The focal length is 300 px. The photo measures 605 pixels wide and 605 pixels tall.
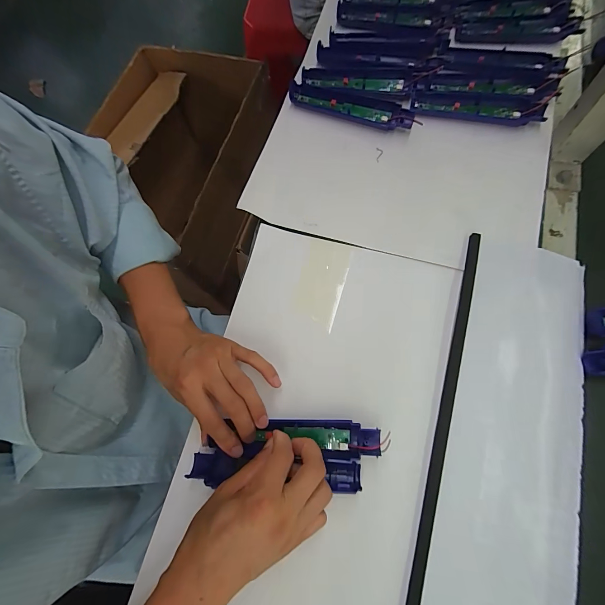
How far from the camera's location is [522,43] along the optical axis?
1.526ft

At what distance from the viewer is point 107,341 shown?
28.9 cm

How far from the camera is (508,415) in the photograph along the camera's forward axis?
30.5cm

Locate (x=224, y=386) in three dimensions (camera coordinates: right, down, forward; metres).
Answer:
(-0.073, 0.082, 0.290)

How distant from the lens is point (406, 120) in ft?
1.366

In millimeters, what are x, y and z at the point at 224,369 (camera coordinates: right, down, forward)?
(-75, 67, 297)

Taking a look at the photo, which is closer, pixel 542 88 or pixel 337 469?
pixel 337 469

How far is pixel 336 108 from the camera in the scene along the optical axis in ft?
1.443

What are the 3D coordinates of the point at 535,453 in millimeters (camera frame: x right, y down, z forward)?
(235, 154, 285)

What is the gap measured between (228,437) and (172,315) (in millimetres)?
145

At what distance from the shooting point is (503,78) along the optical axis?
432 millimetres

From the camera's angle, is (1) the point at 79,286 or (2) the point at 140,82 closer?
(1) the point at 79,286

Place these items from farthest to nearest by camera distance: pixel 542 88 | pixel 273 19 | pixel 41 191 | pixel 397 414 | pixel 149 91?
pixel 273 19 > pixel 149 91 > pixel 542 88 > pixel 397 414 > pixel 41 191

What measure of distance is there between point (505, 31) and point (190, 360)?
2.124 ft

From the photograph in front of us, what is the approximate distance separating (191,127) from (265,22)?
0.384 m

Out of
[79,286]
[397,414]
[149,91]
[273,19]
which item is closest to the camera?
[79,286]

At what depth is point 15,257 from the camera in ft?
0.787

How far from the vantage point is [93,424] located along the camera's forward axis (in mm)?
298

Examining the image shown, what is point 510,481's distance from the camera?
28.0 centimetres

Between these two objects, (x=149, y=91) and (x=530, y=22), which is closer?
(x=530, y=22)

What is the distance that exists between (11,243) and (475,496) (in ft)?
1.481

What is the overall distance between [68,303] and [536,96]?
610 mm

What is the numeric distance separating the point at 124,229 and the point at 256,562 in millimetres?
359
